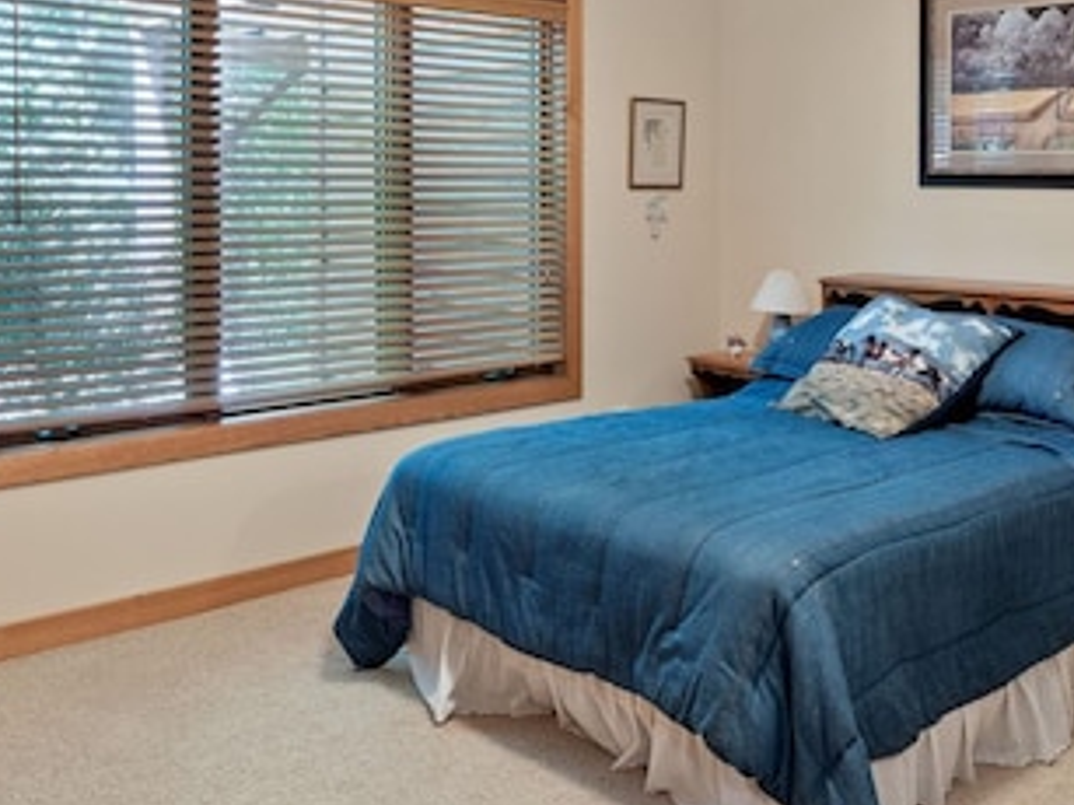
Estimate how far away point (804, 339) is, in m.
4.04
